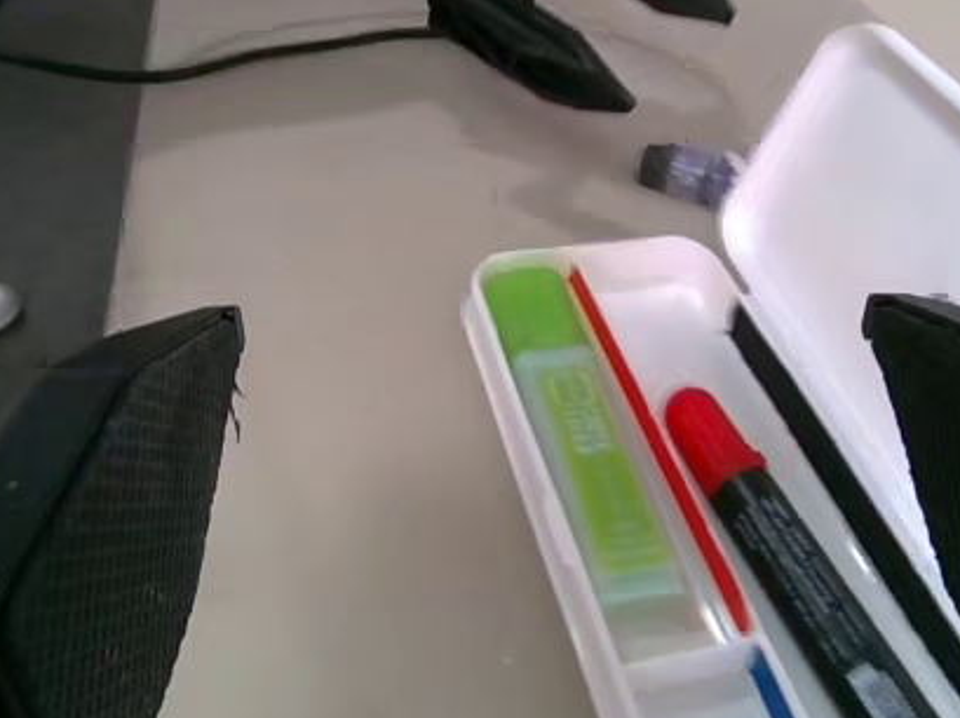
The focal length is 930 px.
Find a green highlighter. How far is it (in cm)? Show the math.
Location: (557, 367)
Edge pixels: (545, 449), (616, 423)
Span in the image = sqrt((616 - 545)^2 + (449 - 423)^2) = 76 px
True span ≈ 2.1 cm
Distance = focal length * true span / span in the image = 930 * 2.1 / 76 = 25.7 cm
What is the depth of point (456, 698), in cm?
21.7
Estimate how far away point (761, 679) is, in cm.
21.9
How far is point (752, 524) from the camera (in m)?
0.244
